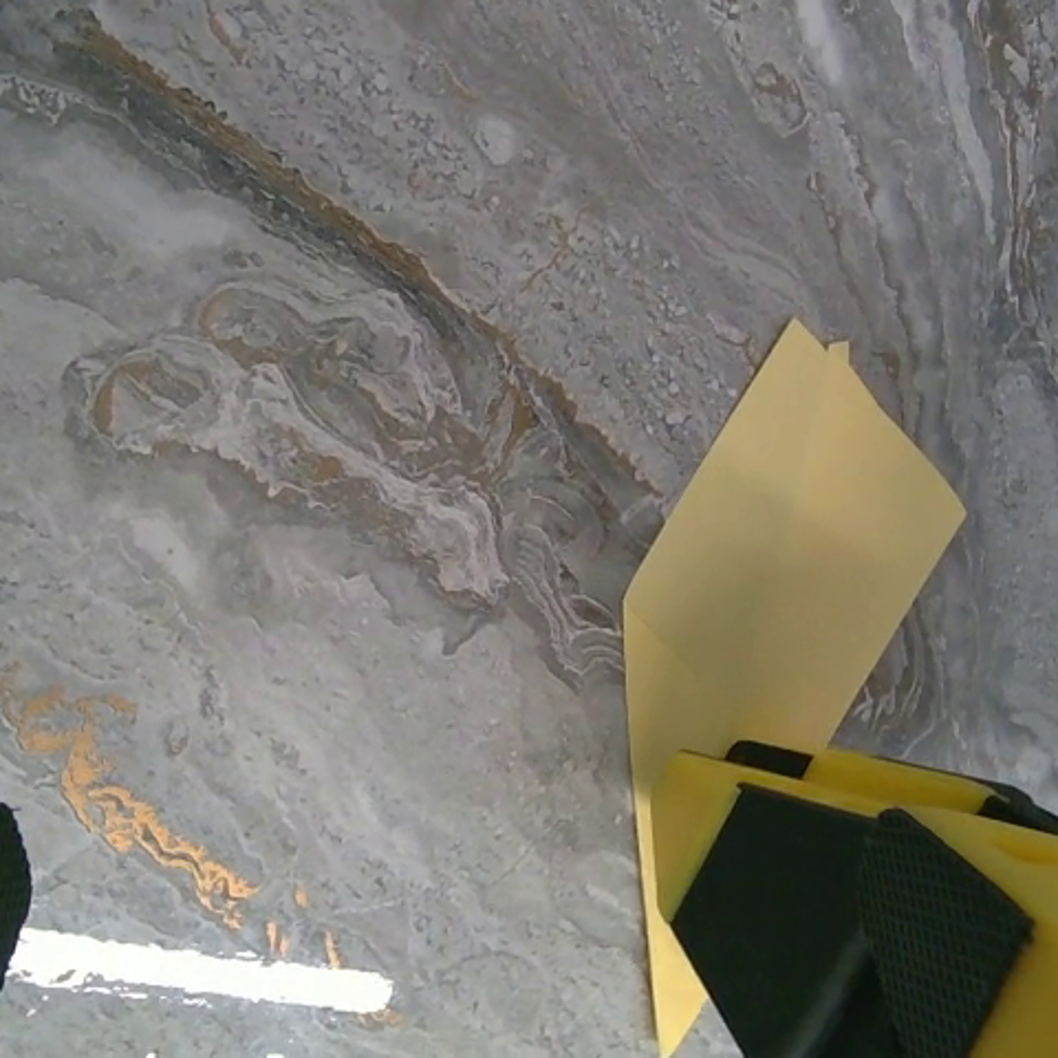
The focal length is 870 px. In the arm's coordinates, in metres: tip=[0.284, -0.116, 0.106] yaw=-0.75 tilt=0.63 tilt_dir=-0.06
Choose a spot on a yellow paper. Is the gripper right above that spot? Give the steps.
Yellow paper: at (812, 523)
Where the gripper would land: (214, 678)
Offset right in the image ~ 0.177 m
Offset up in the image ~ 0.026 m
Image right, in the arm's axes = (cos(yaw), sin(yaw)) = (cos(-0.75), sin(-0.75)) = (0.732, -0.682)
Image up, in the arm's axes = (-sin(yaw), cos(yaw)) = (0.682, 0.732)
Move = offset right * image right + offset up * image up = 0.177 * (0.732, -0.682) + 0.026 * (0.682, 0.732) = (0.147, -0.102) m
New position = tip + move = (0.284, -0.116) + (0.147, -0.102) = (0.431, -0.218) m
Distance to move = sqrt(0.147**2 + (-0.102)**2) = 0.179 m
Lined up (within 0.02 m)? 0.179 >= 0.02, so no
